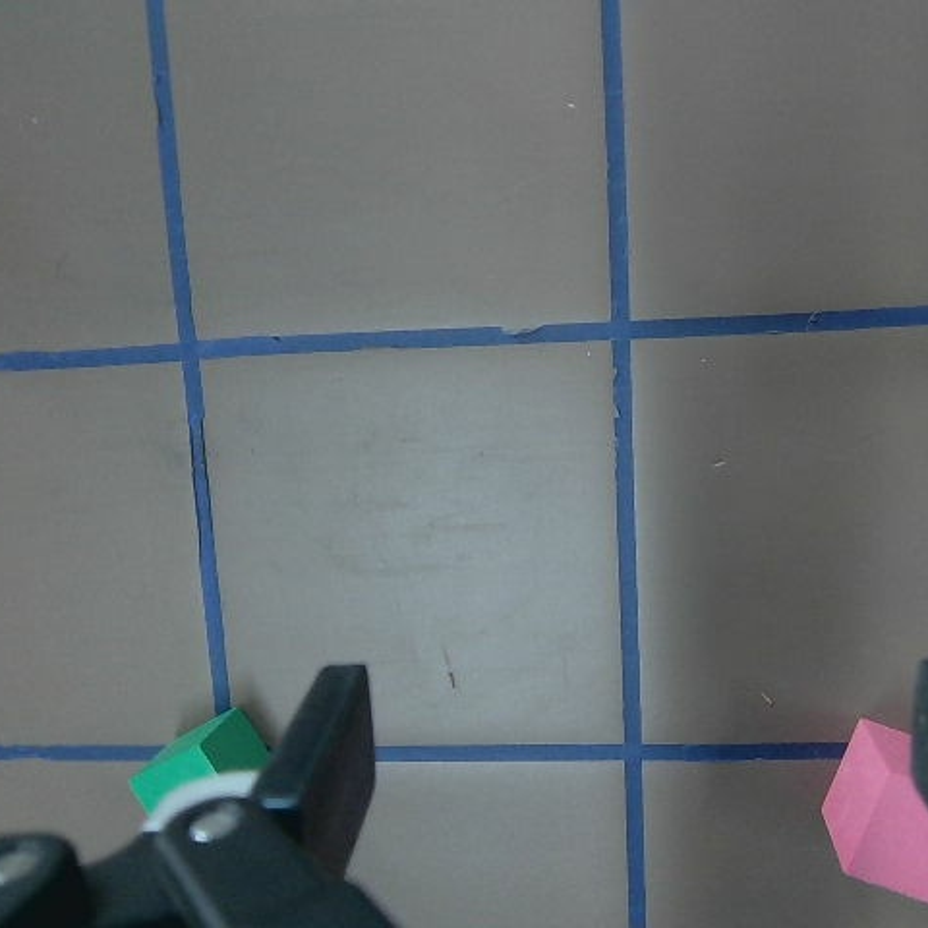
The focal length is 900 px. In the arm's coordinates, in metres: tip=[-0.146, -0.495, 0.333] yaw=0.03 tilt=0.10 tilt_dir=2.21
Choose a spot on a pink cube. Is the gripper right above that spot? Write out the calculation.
Pink cube: pixel (890, 840)
Spot straight below the gripper: (648, 457)
Gap right in the picture ≈ 0.119 m
Gap up in the picture ≈ -0.185 m
Picture right, in the arm's axes = (cos(yaw), sin(yaw)) = (cos(0.03), sin(0.03)) = (1.000, 0.030)
Picture up, in the arm's axes = (-sin(yaw), cos(yaw)) = (-0.030, 1.000)
Move = gap right × picture right + gap up × picture up = 0.119 × (1.000, 0.030) + (-0.185) × (-0.030, 1.000) = (0.125, -0.181) m
Goal = tip + move = (-0.146, -0.495) + (0.125, -0.181) = (-0.021, -0.676) m
Distance to move = √(0.125² + (-0.181)²) = 0.220 m
Lined up (within 0.02 m)? 0.220 ≥ 0.02, so no
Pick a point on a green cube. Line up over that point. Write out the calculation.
Green cube: pixel (223, 745)
Spot straight below the gripper: (648, 457)
Gap right in the picture ≈ -0.237 m
Gap up in the picture ≈ -0.158 m
Picture right, in the arm's axes = (cos(yaw), sin(yaw)) = (cos(0.03), sin(0.03)) = (1.000, 0.030)
Picture up, in the arm's axes = (-sin(yaw), cos(yaw)) = (-0.030, 1.000)
Move = gap right × picture right + gap up × picture up = -0.237 × (1.000, 0.030) + (-0.158) × (-0.030, 1.000) = (-0.232, -0.165) m
Goal = tip + move = (-0.146, -0.495) + (-0.232, -0.165) = (-0.378, -0.660) m
Distance to move = √((-0.232)² + (-0.165)²) = 0.285 m
Already lined up (within 0.02 m)? 0.285 ≥ 0.02, so no
